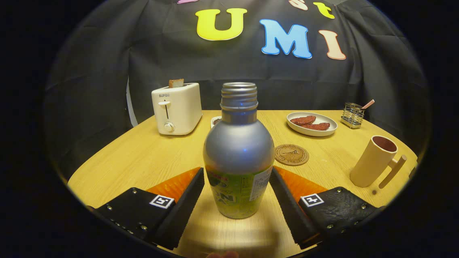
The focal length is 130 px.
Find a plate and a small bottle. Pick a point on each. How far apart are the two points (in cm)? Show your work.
Plate: pixel (322, 118), depth ≈ 44.7 cm
Small bottle: pixel (239, 145), depth ≈ 8.8 cm
Difference in the image plane ≈ 33.5 cm
Depth difference = 44.7 - 8.8 = 35.9 cm
Distance = sqrt(difference in the image plane^2 + depth difference^2) = sqrt(33.5^2 + 35.9^2) = 49.1 cm
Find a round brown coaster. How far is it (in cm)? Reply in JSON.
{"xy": [291, 155], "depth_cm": 25.2}
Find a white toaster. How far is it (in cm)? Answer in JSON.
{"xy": [176, 101], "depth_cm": 30.8}
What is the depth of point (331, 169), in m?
0.197
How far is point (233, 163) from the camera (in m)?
0.085
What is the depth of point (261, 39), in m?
0.599
